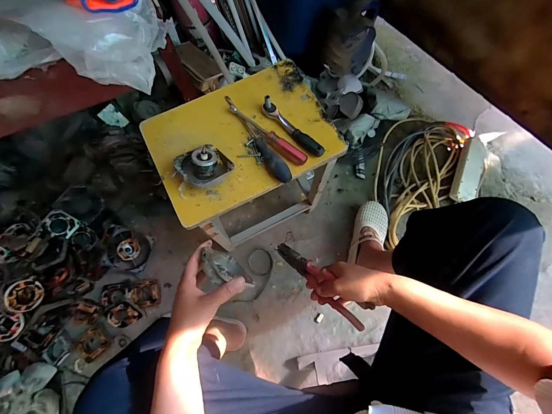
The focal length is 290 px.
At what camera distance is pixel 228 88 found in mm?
578

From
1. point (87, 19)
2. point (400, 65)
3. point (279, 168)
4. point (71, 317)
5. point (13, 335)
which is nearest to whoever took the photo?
point (87, 19)

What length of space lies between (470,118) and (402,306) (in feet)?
3.32

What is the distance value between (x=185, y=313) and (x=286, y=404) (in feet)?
0.68

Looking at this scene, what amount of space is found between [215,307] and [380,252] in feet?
1.76

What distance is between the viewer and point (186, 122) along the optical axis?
0.56 metres

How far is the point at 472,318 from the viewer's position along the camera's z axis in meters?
0.36

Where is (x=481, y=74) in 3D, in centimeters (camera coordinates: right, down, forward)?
(62.4, -40.2, 87.5)

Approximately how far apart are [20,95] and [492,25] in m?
1.03

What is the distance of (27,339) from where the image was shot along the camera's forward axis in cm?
74.7

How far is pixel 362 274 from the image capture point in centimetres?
42.7

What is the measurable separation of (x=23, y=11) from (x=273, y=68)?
403 mm

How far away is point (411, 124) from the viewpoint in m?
1.06

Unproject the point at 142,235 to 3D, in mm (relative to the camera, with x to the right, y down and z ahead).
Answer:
(-419, 89, 902)

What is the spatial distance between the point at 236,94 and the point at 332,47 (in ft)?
1.68

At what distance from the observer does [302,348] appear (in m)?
0.82

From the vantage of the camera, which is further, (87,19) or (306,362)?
(306,362)

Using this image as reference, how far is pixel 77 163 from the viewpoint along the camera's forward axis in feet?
3.00

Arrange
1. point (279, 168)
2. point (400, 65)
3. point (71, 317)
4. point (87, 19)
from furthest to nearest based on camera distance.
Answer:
1. point (400, 65)
2. point (71, 317)
3. point (279, 168)
4. point (87, 19)

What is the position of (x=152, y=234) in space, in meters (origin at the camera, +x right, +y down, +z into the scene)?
(-0.408, 0.090, 0.954)

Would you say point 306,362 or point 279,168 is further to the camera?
point 306,362

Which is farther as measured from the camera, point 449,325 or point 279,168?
point 279,168

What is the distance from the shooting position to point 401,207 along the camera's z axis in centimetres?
90.1
